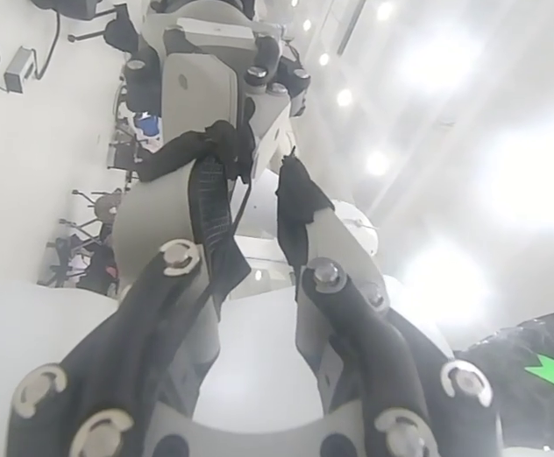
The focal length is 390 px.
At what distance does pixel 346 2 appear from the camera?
611.4 centimetres

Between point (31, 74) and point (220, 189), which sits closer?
point (220, 189)

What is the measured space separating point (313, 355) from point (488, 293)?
4.60m

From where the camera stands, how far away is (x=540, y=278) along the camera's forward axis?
3.71 m

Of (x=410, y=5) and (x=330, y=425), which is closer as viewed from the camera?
(x=330, y=425)

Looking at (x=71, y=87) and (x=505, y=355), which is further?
(x=71, y=87)

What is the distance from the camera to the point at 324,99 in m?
6.61

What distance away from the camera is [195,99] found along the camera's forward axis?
13.6 cm

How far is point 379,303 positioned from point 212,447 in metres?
0.05

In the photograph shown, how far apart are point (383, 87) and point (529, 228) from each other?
278.0 cm

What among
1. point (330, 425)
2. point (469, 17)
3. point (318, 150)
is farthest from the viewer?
point (318, 150)

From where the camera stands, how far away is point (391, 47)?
211.47 inches

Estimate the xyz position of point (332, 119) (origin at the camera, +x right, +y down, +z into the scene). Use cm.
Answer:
(93.3, -190.2, 641.6)

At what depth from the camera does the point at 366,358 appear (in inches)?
3.06

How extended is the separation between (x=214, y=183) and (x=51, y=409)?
7.8 centimetres

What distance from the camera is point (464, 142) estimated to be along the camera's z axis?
4.37m

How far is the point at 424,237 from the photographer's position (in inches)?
190.61

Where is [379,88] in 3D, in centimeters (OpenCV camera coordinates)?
(150.6, -210.0, 553.8)

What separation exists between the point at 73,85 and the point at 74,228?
142.9cm

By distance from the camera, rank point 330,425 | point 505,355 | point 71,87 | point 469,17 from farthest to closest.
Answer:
point 469,17
point 71,87
point 505,355
point 330,425

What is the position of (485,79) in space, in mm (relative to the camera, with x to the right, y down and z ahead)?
(2262, -1665, 4135)

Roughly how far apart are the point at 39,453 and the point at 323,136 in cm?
681.6

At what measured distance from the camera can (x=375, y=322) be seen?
85mm
